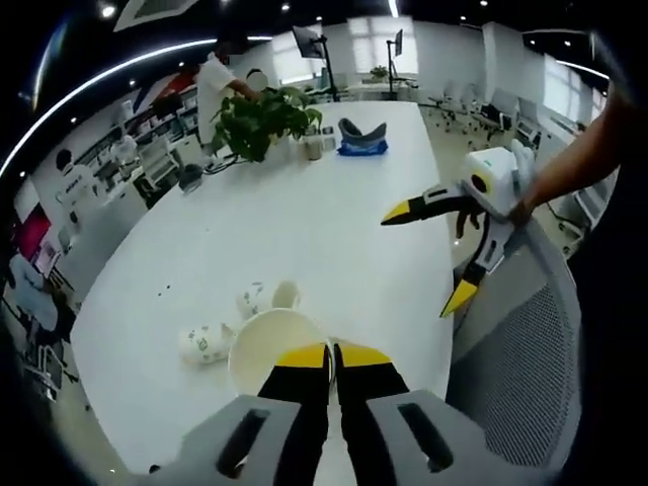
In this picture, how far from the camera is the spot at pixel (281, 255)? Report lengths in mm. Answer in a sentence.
The estimated depth of the spot at pixel (281, 255) from the camera is 440 mm.
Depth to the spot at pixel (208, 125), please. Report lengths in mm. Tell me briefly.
The spot at pixel (208, 125) sits 1175 mm from the camera.
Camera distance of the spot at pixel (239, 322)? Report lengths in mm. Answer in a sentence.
The spot at pixel (239, 322) appears at a camera distance of 344 mm.
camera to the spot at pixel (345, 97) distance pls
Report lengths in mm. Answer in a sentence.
Relative to the camera, the spot at pixel (345, 97) sits at a depth of 2959 mm.
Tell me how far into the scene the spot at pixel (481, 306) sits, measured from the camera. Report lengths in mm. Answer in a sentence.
The spot at pixel (481, 306) lies at roughly 269 mm from the camera.
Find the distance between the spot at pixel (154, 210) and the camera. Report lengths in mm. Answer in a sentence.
The distance from the camera to the spot at pixel (154, 210) comes out to 778 mm.
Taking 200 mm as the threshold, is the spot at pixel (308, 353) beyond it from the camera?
no
